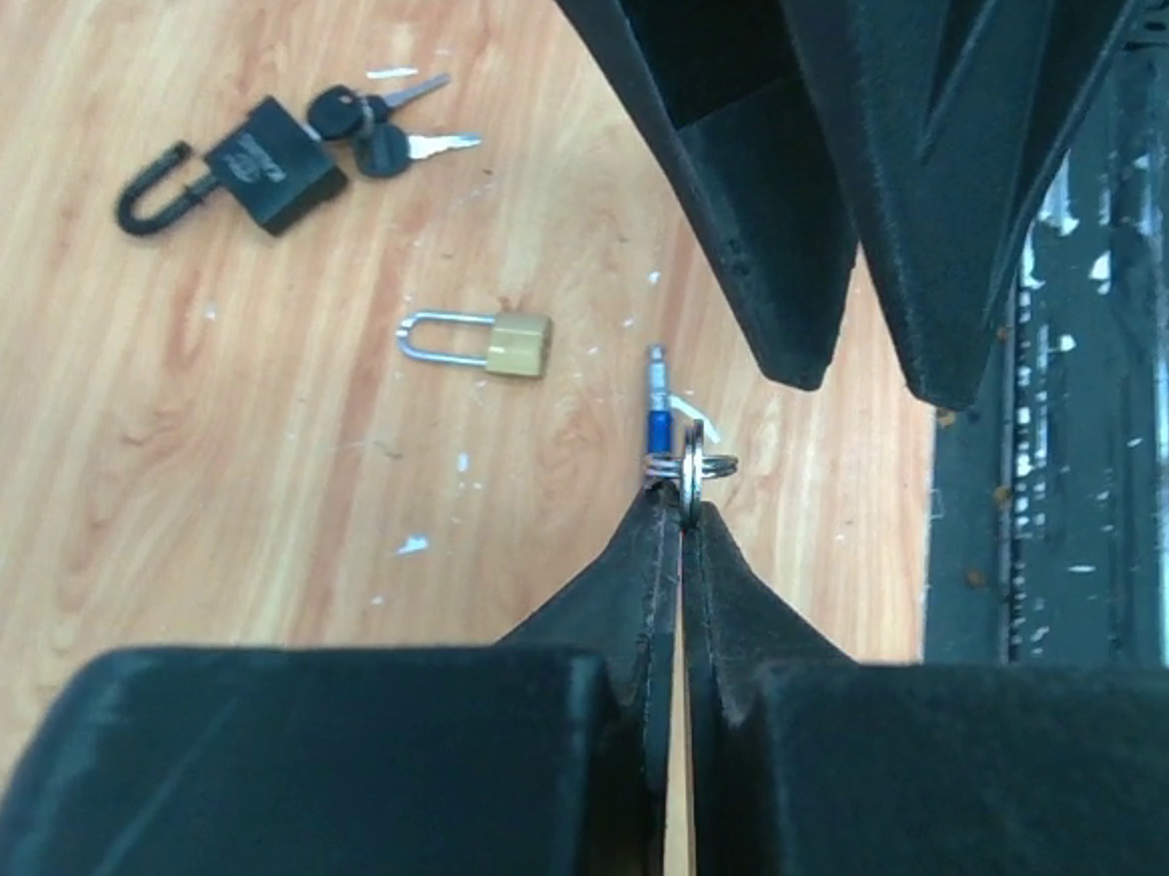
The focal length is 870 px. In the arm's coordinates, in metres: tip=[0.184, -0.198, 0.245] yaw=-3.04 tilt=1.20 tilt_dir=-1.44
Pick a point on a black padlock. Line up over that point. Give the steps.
Black padlock: pixel (277, 171)
Spot straight below the gripper: (721, 624)
Gap right in the image ≈ -0.214 m
Gap up in the image ≈ 0.207 m
Image right, in the arm's axes = (cos(yaw), sin(yaw)) = (cos(-3.04), sin(-3.04)) = (-0.995, -0.101)
Image up, in the arm's axes = (-sin(yaw), cos(yaw)) = (0.101, -0.995)
Move = gap right × image right + gap up × image up = -0.214 × (-0.995, -0.101) + 0.207 × (0.101, -0.995) = (0.234, -0.184) m
Target = tip + move = (0.184, -0.198) + (0.234, -0.184) = (0.418, -0.382) m
Length of the move = √(0.234² + (-0.184)²) = 0.298 m
Lined up before moving (within 0.02 m)? 0.298 ≥ 0.02, so no
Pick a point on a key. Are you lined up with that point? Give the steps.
Key: pixel (390, 147)
Spot straight below the gripper: (721, 624)
Gap right in the image ≈ -0.169 m
Gap up in the image ≈ 0.230 m
Image right, in the arm's axes = (cos(yaw), sin(yaw)) = (cos(-3.04), sin(-3.04)) = (-0.995, -0.101)
Image up, in the arm's axes = (-sin(yaw), cos(yaw)) = (0.101, -0.995)
Move = gap right × image right + gap up × image up = -0.169 × (-0.995, -0.101) + 0.230 × (0.101, -0.995) = (0.191, -0.212) m
Target = tip + move = (0.184, -0.198) + (0.191, -0.212) = (0.375, -0.410) m
Length of the move = √(0.191² + (-0.212)²) = 0.285 m
Lined up (within 0.02 m)? 0.285 ≥ 0.02, so no
